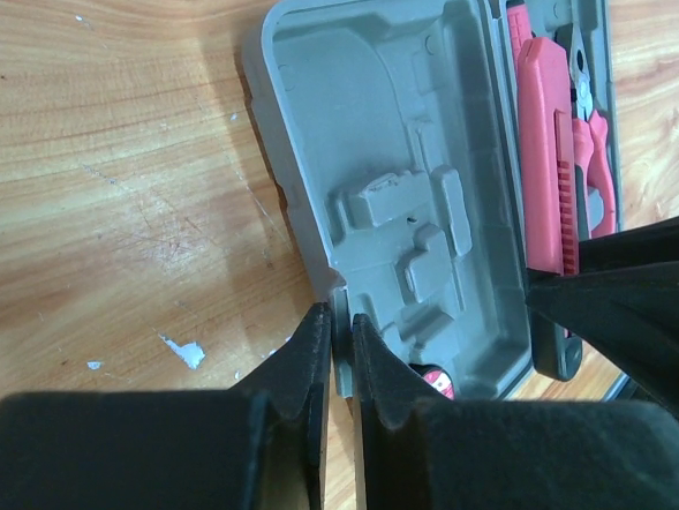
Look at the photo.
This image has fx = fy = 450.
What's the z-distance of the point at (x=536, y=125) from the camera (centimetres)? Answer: ~16.6cm
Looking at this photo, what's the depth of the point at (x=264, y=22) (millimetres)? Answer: ~131mm
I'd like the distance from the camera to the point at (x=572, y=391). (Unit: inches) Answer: ~13.8in
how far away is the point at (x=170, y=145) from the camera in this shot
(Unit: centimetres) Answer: ~14.0cm
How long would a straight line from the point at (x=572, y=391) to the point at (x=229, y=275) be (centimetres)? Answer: ~31.2cm
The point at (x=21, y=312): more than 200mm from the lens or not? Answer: No
